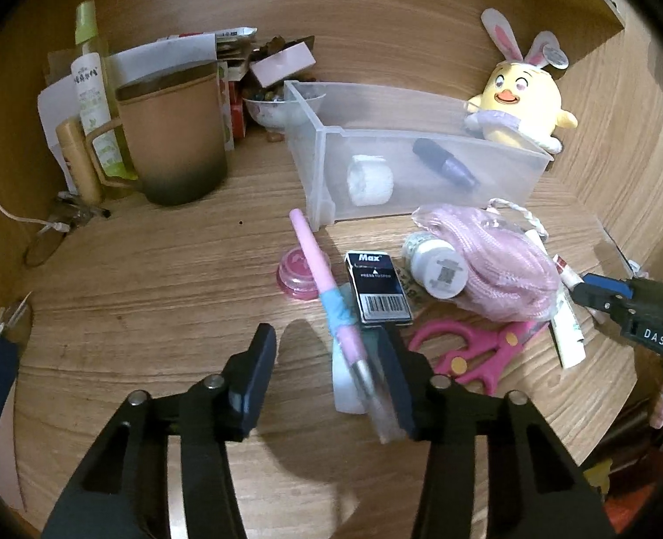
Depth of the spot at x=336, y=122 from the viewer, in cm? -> 28.5
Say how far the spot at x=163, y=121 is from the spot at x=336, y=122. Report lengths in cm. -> 20.0
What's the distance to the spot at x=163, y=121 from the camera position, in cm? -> 14.5
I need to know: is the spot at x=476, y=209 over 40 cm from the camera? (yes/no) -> No
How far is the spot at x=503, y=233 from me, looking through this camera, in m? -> 0.171
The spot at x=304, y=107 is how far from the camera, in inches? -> 6.5
